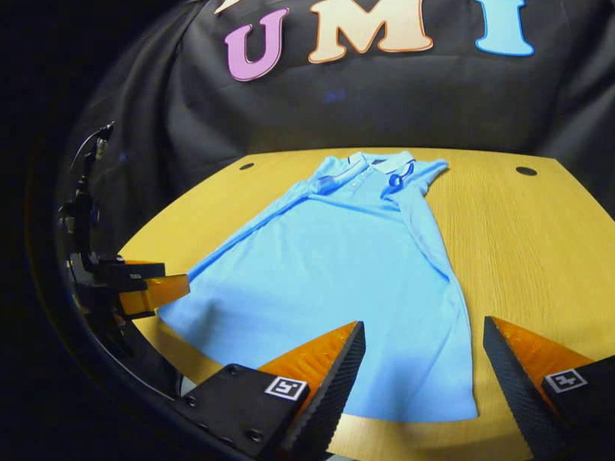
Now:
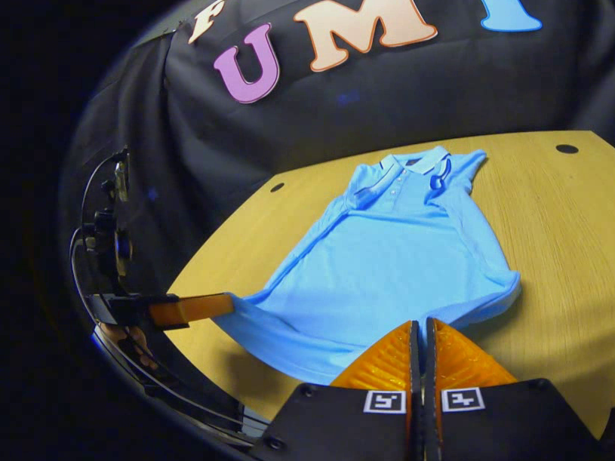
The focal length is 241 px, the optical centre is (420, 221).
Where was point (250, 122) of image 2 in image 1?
[237, 99]
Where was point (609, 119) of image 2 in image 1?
[575, 150]
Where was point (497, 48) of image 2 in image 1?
[483, 68]
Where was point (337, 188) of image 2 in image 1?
[303, 173]
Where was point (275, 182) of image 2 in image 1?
[245, 162]
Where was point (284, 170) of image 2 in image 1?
[256, 152]
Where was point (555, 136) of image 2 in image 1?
[518, 159]
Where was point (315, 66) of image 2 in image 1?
[312, 57]
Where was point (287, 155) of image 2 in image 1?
[263, 138]
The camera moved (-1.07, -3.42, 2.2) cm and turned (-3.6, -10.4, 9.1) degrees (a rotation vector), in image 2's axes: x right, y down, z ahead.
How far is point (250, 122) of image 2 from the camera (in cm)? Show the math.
In image 1: (237, 99)
Lens distortion: too large to triangulate
Depth: about 54.5 cm
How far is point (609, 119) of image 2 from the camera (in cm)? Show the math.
In image 1: (575, 150)
Lens distortion: too large to triangulate
Depth: about 50.5 cm
